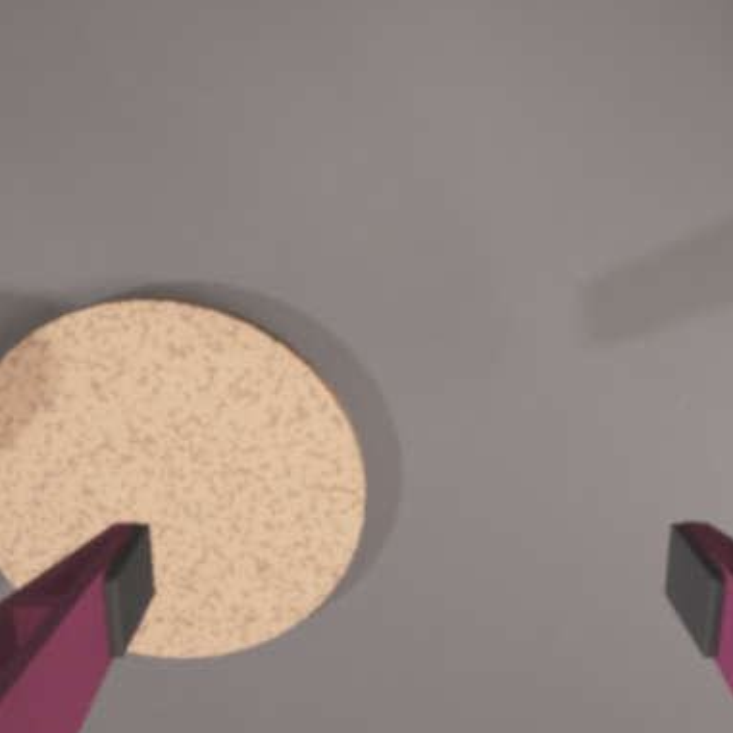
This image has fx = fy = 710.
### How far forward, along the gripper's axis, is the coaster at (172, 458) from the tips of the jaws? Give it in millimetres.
37 millimetres.

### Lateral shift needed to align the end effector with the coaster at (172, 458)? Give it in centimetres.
5.3 centimetres left, approximately.

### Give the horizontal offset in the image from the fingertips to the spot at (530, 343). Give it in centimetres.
Looks like 2.8 centimetres right.

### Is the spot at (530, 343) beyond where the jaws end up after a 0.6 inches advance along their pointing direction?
Yes.

